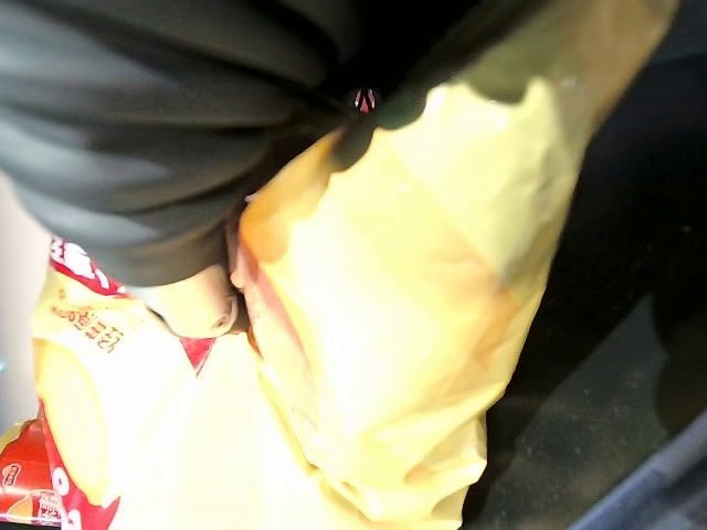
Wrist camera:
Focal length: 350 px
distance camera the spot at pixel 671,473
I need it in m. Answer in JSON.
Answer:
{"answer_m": 0.083}
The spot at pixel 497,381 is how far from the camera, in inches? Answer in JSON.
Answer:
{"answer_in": 3.9}
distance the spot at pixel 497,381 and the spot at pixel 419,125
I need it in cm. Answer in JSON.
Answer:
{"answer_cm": 7.4}
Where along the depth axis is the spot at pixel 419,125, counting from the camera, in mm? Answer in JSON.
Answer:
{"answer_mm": 61}
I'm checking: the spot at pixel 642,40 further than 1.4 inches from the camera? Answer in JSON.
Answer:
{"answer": true}
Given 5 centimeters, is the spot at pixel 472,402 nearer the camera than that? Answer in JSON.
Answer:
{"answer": false}
